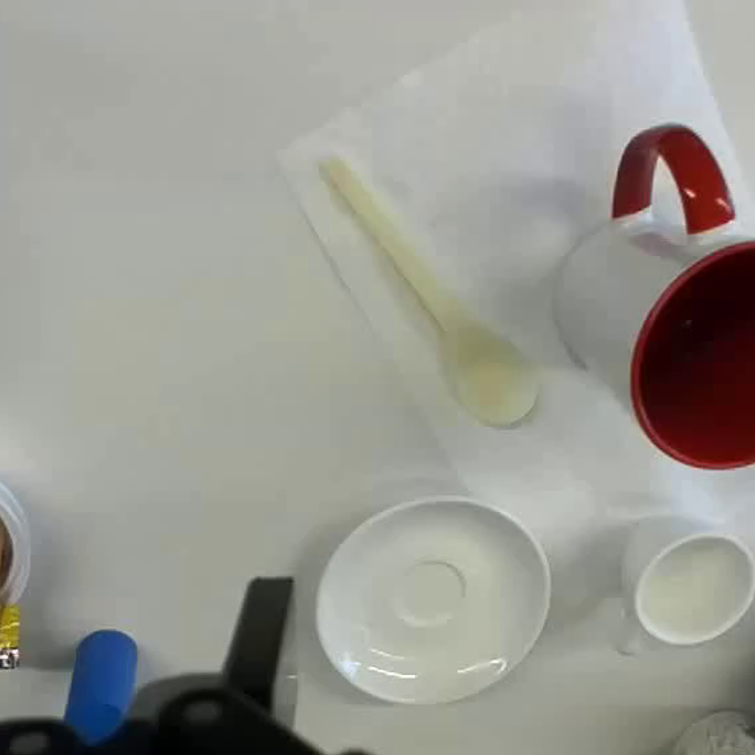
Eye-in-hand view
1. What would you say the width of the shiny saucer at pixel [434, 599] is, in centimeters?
12.4 cm
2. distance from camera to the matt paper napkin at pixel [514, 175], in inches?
16.8 in
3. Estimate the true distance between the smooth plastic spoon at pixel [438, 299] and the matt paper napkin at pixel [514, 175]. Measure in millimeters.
62 mm
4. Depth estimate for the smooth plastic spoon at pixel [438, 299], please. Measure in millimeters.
444 mm
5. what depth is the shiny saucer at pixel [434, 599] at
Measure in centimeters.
50.8 cm
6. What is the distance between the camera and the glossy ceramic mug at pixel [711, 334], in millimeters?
430 mm
